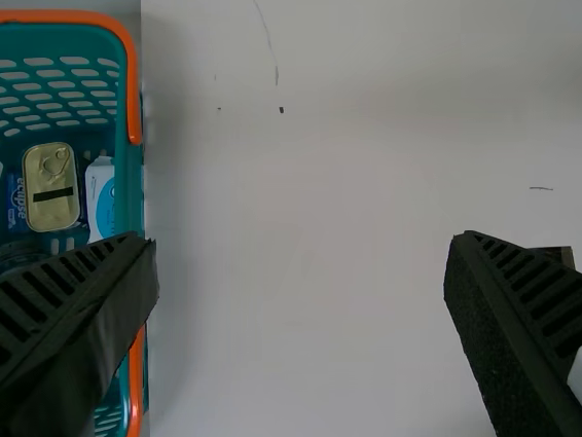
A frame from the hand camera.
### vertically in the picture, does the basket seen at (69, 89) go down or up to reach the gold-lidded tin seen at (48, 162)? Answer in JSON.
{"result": "down"}

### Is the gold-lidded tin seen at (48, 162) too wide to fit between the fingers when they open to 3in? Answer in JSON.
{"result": false}

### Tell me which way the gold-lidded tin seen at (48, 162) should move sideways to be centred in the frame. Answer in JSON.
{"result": "right"}

